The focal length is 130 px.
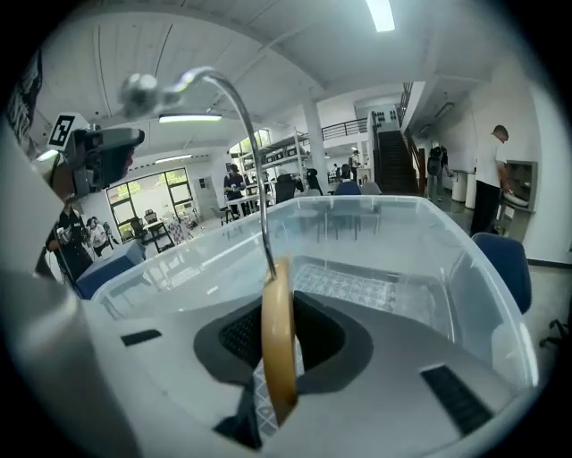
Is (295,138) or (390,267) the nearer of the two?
(390,267)

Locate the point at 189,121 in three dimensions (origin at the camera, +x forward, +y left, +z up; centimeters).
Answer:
(213.0, 215.0, 233.5)

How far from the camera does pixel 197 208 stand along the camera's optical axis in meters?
4.955

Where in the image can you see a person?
(492,178)

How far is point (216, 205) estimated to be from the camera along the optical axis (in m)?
5.590

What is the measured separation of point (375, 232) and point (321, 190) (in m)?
2.603

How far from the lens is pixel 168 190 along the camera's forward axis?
438.1cm

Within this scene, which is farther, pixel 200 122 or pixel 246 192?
pixel 246 192

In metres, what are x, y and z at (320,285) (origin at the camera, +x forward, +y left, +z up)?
(0.472, -0.128, -0.222)

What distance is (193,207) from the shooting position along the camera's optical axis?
455.5 cm

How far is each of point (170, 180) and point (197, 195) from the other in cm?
142.4

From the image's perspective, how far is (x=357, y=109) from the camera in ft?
17.825

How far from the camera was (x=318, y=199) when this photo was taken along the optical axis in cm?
46.8

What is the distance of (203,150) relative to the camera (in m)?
4.240

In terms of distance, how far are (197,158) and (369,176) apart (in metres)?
6.635

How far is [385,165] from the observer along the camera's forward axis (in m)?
4.183

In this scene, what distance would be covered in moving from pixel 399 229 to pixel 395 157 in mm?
5924

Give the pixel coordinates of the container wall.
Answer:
(428, 259)

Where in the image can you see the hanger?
(279, 349)

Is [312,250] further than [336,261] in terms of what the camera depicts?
Yes
